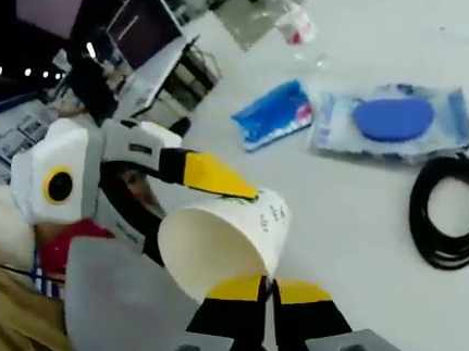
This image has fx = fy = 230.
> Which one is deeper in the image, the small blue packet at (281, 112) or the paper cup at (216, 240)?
the small blue packet
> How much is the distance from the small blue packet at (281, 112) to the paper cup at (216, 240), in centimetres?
~28.8 cm
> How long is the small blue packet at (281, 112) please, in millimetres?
~119 mm
